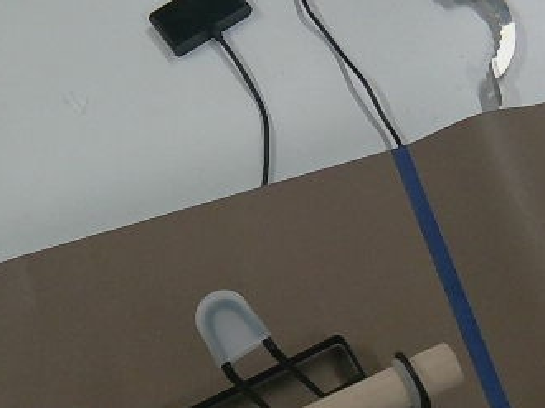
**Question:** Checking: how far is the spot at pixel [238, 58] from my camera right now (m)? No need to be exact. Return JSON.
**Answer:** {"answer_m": 0.64}

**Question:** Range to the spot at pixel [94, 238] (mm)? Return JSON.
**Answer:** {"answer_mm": 463}

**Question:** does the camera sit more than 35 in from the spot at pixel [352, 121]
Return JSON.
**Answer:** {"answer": false}

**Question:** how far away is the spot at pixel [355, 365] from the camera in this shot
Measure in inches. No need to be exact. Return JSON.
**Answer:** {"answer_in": 16}

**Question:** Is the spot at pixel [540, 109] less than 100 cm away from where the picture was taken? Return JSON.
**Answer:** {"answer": true}

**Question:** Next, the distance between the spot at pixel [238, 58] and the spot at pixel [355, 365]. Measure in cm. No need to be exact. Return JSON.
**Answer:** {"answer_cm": 31}

